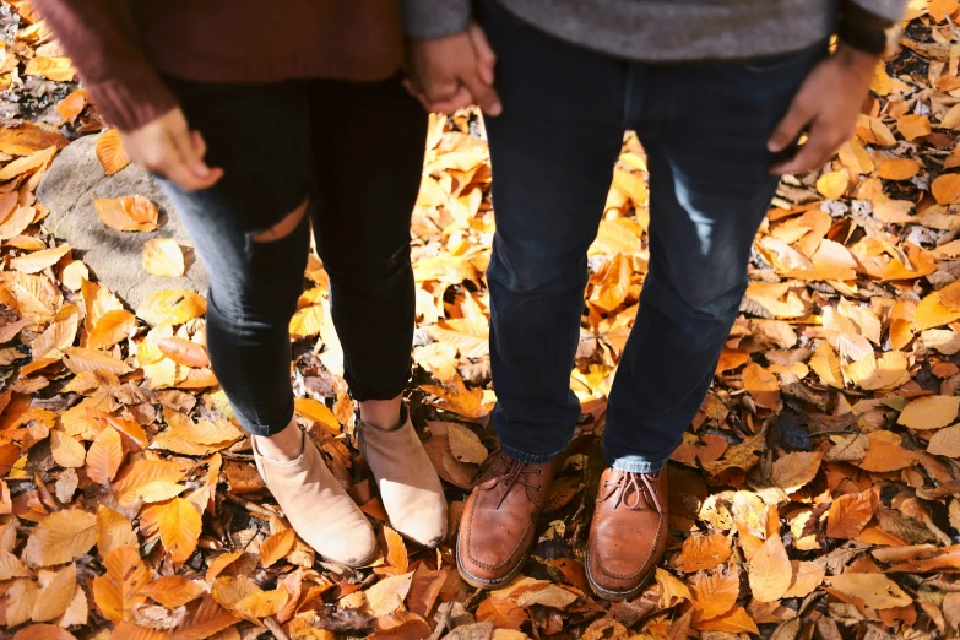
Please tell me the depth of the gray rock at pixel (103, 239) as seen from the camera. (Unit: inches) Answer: Its depth is about 87.2 inches.
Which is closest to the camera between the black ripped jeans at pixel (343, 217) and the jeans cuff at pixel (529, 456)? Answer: the black ripped jeans
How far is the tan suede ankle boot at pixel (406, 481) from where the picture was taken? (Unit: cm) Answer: About 182.9 centimetres from the camera.
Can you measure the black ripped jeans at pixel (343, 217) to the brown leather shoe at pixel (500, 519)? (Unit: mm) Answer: About 602 millimetres, straight-line.
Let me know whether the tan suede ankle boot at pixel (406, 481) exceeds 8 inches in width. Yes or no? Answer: no
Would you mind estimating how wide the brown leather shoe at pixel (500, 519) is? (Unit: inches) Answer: I'd put it at 4.7 inches.
